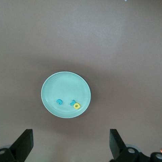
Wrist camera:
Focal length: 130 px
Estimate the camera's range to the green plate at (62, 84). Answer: I'd estimate 530 millimeters.
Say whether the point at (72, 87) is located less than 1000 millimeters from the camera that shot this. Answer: yes
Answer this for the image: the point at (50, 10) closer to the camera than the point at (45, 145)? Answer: yes
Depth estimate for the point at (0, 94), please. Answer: It's about 553 millimeters away.
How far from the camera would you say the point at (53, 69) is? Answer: About 517 millimeters from the camera.
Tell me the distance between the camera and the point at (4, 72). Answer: The camera is 526 millimeters from the point at (4, 72).
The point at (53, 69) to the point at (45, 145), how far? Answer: It's about 368 millimeters.
